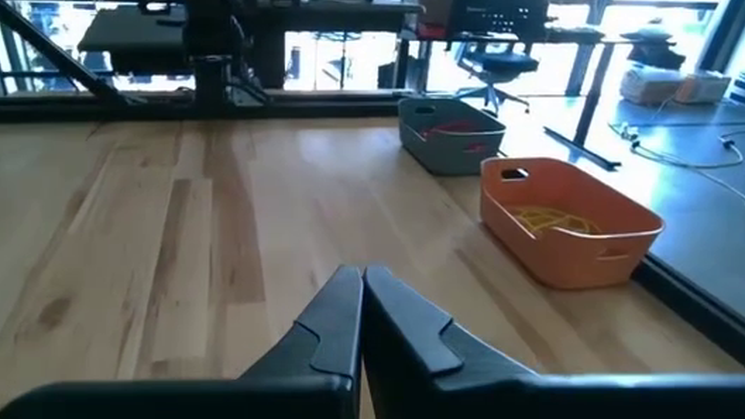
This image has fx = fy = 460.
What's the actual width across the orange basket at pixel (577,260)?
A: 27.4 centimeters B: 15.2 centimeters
B
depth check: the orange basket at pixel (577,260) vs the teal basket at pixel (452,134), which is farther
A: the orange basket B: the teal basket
B
